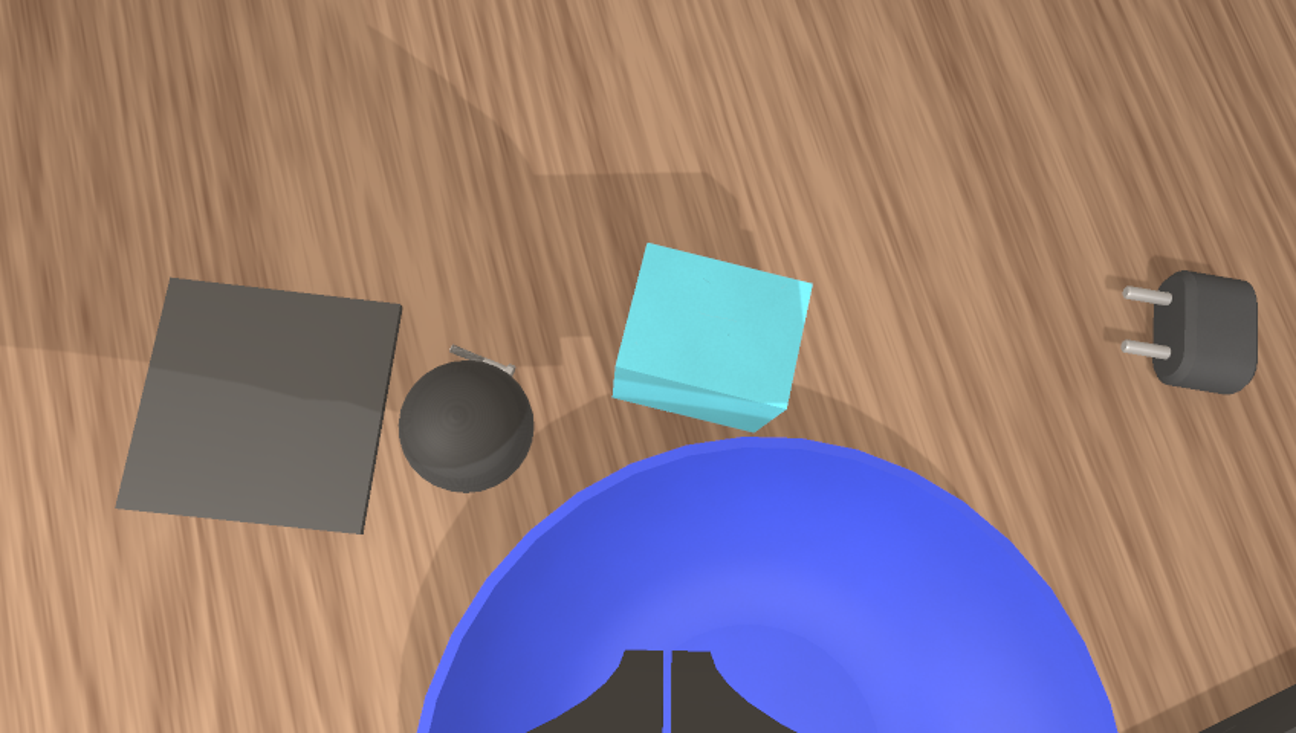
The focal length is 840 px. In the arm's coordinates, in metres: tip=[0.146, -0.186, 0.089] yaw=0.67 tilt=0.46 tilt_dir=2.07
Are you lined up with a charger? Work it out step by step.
Charger: at (1200, 332)
Spot straight below the gripper: (629, 611)
Error right in the picture ≈ 0.183 m
Error up in the picture ≈ 0.090 m
Picture right, in the arm's axes = (cos(yaw), sin(yaw)) = (cos(0.67), sin(0.67)) = (0.784, 0.621)
Picture up, in the arm's axes = (-sin(yaw), cos(yaw)) = (-0.621, 0.784)
Move = error right × picture right + error up × picture up = 0.183 × (0.784, 0.621) + 0.090 × (-0.621, 0.784) = (0.088, 0.184) m
New position = tip + move = (0.146, -0.186) + (0.088, 0.184) = (0.234, -0.002) m
Distance to move = √(0.088² + 0.184²) = 0.204 m
Lined up (within 0.02 m)? 0.204 ≥ 0.02, so no
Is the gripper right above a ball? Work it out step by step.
Ball: at (466, 426)
Spot straight below the gripper: (629, 611)
Error right in the picture ≈ -0.046 m
Error up in the picture ≈ 0.051 m
Picture right, in the arm's axes = (cos(yaw), sin(yaw)) = (cos(0.67), sin(0.67)) = (0.784, 0.621)
Picture up, in the arm's axes = (-sin(yaw), cos(yaw)) = (-0.621, 0.784)
Move = error right × picture right + error up × picture up = -0.046 × (0.784, 0.621) + 0.051 × (-0.621, 0.784) = (-0.068, 0.011) m
New position = tip + move = (0.146, -0.186) + (-0.068, 0.011) = (0.078, -0.175) m
Distance to move = √((-0.068)² + 0.011²) = 0.069 m
Lined up (within 0.02 m)? 0.069 ≥ 0.02, so no
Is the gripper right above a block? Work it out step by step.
Block: at (711, 339)
Spot straight below the gripper: (629, 611)
Error right in the picture ≈ 0.020 m
Error up in the picture ≈ 0.076 m
Picture right, in the arm's axes = (cos(yaw), sin(yaw)) = (cos(0.67), sin(0.67)) = (0.784, 0.621)
Picture up, in the arm's axes = (-sin(yaw), cos(yaw)) = (-0.621, 0.784)
Move = error right × picture right + error up × picture up = 0.020 × (0.784, 0.621) + 0.076 × (-0.621, 0.784) = (-0.032, 0.072) m
New position = tip + move = (0.146, -0.186) + (-0.032, 0.072) = (0.114, -0.114) m
Distance to move = √((-0.032)² + 0.072²) = 0.079 m
Lined up (within 0.02 m)? 0.079 ≥ 0.02, so no
